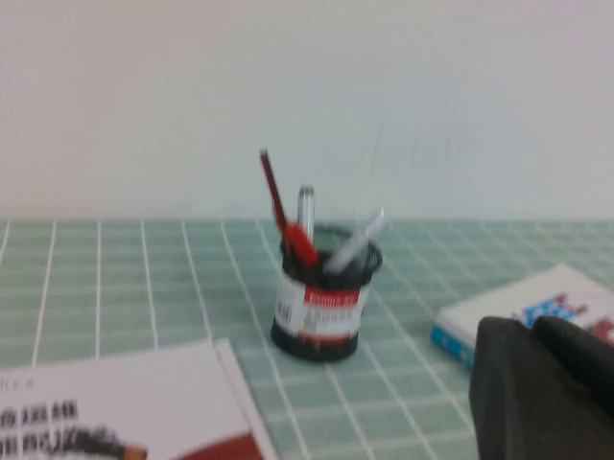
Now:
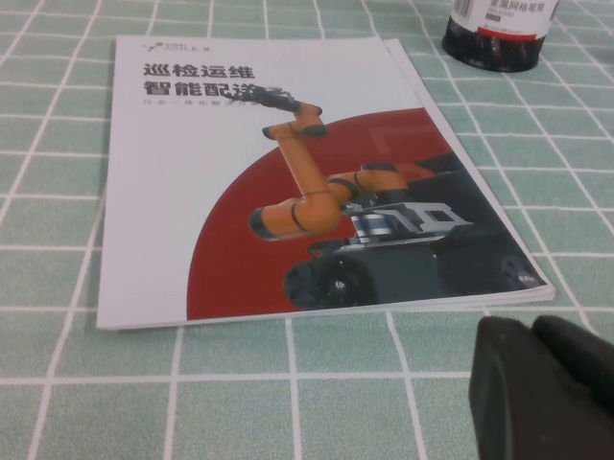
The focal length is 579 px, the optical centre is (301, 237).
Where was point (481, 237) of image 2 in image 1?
out of view
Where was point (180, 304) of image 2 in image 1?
out of view
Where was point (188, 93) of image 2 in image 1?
[3, 453]
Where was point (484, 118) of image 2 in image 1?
[310, 430]
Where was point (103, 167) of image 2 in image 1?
out of view
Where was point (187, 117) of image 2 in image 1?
out of view
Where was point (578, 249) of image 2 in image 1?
out of view
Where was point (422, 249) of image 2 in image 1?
out of view
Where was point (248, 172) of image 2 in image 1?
out of view
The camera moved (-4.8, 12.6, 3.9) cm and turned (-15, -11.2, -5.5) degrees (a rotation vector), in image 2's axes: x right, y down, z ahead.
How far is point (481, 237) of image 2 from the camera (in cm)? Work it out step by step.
Same point in image 1: out of view, so can't triangulate
Estimated depth ≈ 33.7 cm
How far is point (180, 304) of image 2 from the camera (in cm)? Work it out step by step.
Same point in image 1: out of view, so can't triangulate
Estimated depth ≈ 27.9 cm
